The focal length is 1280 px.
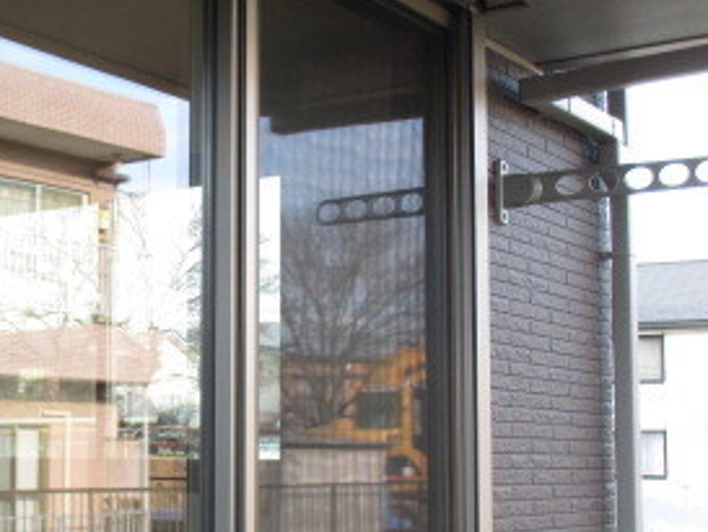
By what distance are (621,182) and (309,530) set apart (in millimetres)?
1931

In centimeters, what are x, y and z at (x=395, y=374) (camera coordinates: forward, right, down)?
(363, 11, 31)

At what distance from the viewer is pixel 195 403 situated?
2.85 m

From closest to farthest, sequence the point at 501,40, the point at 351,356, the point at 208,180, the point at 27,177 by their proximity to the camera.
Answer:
the point at 27,177 < the point at 208,180 < the point at 351,356 < the point at 501,40

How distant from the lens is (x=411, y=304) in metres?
3.74

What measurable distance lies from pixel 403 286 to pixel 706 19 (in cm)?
139

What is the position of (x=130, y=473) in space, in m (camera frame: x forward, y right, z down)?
(2.66, -0.47, 0.44)

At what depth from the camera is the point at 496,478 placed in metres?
4.37

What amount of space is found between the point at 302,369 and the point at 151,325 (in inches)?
22.7

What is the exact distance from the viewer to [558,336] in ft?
16.3

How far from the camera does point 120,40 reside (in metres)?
2.75

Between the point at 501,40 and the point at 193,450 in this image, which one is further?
the point at 501,40

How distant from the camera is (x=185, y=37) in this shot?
9.60 feet

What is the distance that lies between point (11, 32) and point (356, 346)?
137cm

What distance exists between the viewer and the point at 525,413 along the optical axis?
465 cm

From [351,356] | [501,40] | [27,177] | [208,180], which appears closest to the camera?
[27,177]

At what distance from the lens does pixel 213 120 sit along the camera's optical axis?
9.64 feet

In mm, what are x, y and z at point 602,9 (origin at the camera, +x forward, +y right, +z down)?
(4155, 762, -794)

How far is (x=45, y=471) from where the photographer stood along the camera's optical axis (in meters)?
2.44

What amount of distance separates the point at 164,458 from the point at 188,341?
0.27 meters

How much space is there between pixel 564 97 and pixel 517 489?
1.37 m

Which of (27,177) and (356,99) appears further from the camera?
(356,99)

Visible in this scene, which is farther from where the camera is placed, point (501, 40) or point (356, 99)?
point (501, 40)
